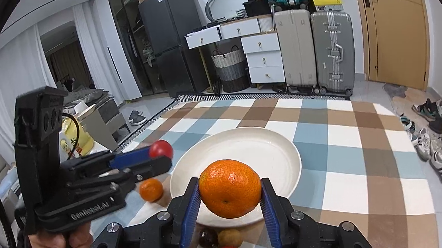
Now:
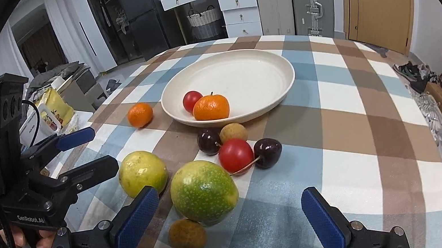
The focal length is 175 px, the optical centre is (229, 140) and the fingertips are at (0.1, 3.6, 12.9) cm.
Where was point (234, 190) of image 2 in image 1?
out of view
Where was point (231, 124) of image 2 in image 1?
[228, 231]
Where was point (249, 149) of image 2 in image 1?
out of view
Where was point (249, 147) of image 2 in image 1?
out of view
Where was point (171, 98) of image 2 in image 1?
[181, 178]
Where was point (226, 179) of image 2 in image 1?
out of view
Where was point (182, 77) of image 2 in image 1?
[194, 153]
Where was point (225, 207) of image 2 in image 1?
out of view
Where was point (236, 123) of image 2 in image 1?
[233, 229]
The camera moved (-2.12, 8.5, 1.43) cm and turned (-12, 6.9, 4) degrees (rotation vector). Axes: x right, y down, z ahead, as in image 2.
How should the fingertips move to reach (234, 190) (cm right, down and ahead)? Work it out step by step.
In image 1: out of view, so can't triangulate
Depth by eye ≈ 13.4 cm
Right of the camera ≈ 0.4 cm
Down from the camera ≈ 4.0 cm
From the fingertips = (right, down, depth) - fingertips = (0.4, 4.0, 13.4) - (0.1, 3.6, 12.9) = (0.3, 0.4, 0.5) cm
Between the fingers? yes
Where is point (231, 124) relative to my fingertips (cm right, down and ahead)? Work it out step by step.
In image 1: (228, 231)
Lens distortion: too large to triangulate
Depth by eye ≈ 19.2 cm
Right of the camera = (x - centre x) × depth / focal length = (231 - 229) × 19.2 / 175 = 0.2 cm
Down from the camera = (y - centre y) × depth / focal length = (124 - 140) × 19.2 / 175 = -1.8 cm
From the fingertips = (right, down, depth) - fingertips = (0.2, -1.8, 19.2) - (0.1, 3.6, 12.9) = (0.1, -5.4, 6.3) cm
Between the fingers? no
